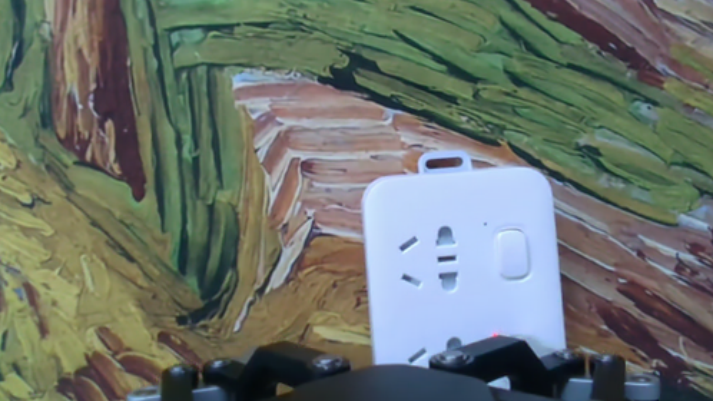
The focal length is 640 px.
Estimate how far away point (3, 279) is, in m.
0.26
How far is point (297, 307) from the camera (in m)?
0.26
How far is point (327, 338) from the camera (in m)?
0.27
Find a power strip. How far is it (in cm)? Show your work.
Location: (461, 251)
Endpoints: (367, 264), (555, 249)
Span in pixels = sqrt((555 - 367)**2 + (264 - 249)**2) = 189 px
True span ~ 7.1 cm
Depth = focal length * true span / span in pixels = 640 * 7.1 / 189 = 24.0 cm
